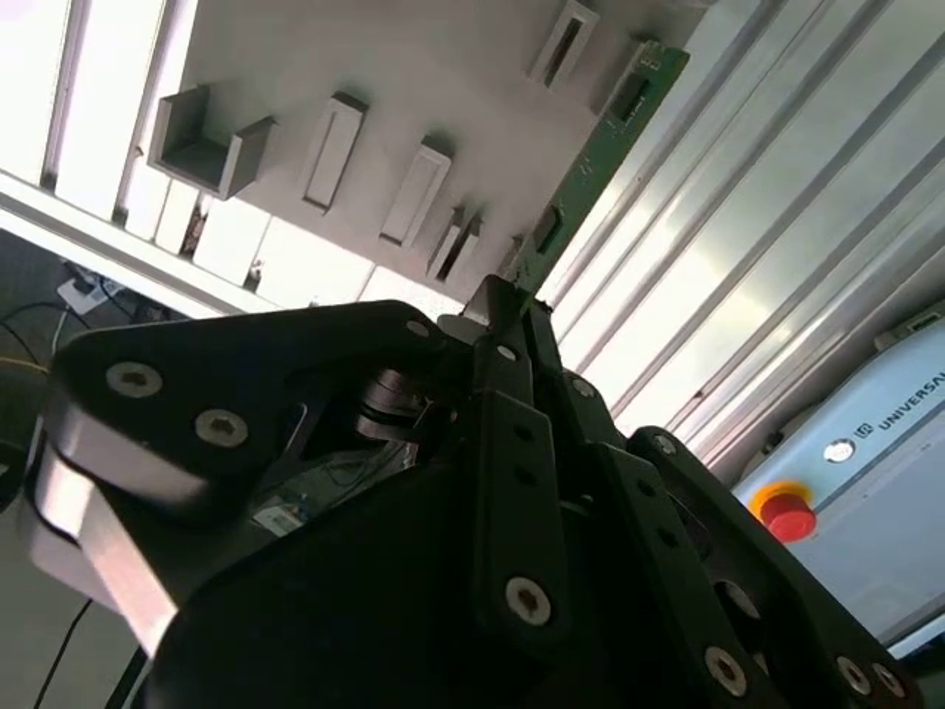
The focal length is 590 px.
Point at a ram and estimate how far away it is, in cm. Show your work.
Location: (591, 164)
Edges: (515, 284), (670, 47)
Size in the image = √((670 − 515)² + (284 − 47)²) = 283 px
Physical size ≈ 7.0 cm
Distance from the camera = focal length × physical size ÷ size in the image = 590 × 7.0 ÷ 283 = 14.6 cm
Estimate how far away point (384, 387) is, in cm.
10.8
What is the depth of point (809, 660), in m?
0.08
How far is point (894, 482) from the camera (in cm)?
35.9
